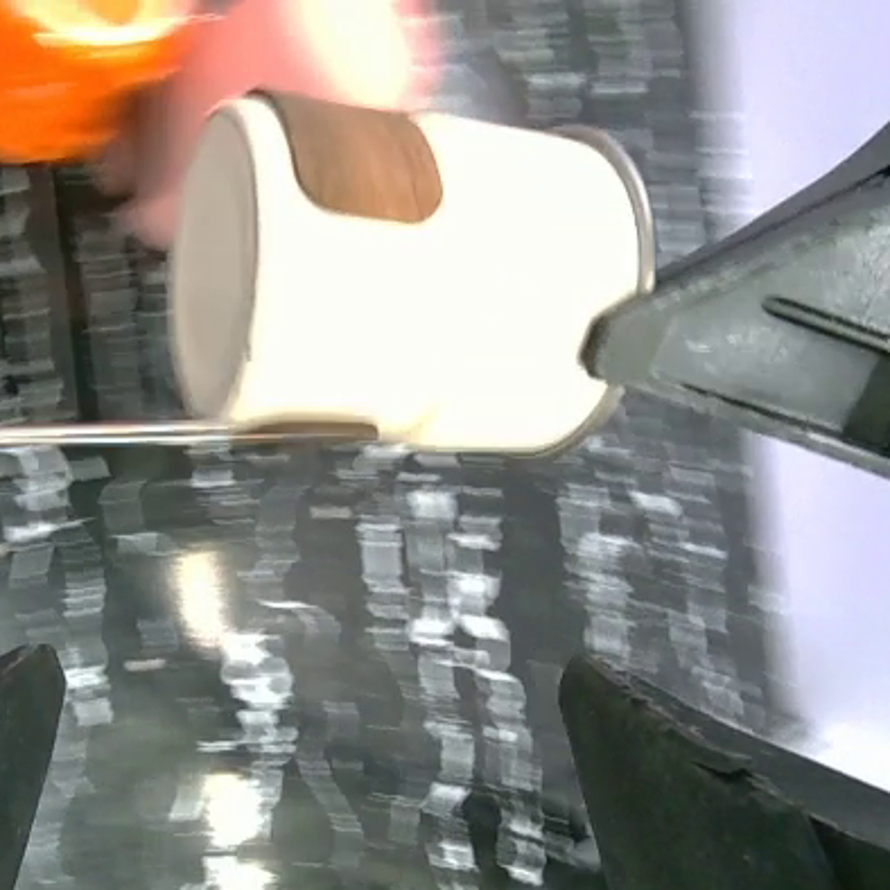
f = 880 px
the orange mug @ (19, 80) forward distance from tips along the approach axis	23.7 centimeters
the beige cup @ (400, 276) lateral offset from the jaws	1.6 centimeters right
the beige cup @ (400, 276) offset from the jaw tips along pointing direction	6.1 centimeters
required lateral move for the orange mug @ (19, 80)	left
